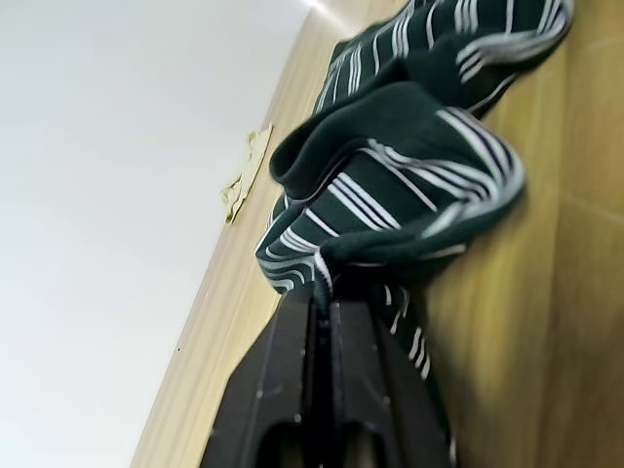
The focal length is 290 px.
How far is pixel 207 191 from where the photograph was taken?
0.69 metres

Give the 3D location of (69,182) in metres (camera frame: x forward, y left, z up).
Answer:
(0.554, 0.466, 0.131)

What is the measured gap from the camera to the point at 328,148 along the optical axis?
0.12 meters

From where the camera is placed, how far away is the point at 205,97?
0.69m

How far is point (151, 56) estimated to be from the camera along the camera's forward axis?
0.64 m

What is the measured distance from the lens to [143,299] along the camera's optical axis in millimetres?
611

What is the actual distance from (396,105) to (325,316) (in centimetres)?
8.3

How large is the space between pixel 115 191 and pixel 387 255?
671 millimetres

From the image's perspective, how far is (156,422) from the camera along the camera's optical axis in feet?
1.77

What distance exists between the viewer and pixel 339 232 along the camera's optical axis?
0.12m

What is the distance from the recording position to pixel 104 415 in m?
0.57

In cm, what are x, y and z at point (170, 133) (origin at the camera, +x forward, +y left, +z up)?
(65.2, 32.6, 26.4)

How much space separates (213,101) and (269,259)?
694mm

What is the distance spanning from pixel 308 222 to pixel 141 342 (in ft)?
2.06

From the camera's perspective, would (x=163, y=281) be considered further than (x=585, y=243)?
Yes

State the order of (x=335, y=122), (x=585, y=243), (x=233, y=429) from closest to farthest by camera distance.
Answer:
(x=233, y=429)
(x=585, y=243)
(x=335, y=122)

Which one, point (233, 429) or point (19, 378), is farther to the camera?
point (19, 378)
